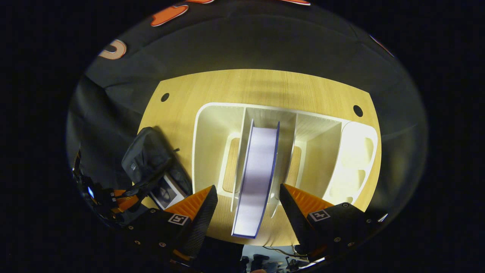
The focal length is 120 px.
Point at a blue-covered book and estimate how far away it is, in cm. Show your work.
Location: (257, 170)
Opposite edges: (242, 176), (271, 181)
Size in pixels = √((271 - 242)² + (181 - 176)²) = 29 px
Physical size ≈ 2.9 cm
Distance from the camera = focal length · physical size / size in pixels = 120 · 2.9 / 29 = 12.0 cm
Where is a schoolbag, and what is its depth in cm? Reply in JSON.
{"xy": [146, 155], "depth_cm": 34.5}
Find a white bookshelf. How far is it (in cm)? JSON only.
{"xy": [212, 151], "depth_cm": 28.1}
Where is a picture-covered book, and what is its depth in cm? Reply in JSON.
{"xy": [165, 193], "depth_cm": 33.2}
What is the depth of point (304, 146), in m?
0.32
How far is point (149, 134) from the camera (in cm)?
37.6
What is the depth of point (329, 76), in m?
0.30
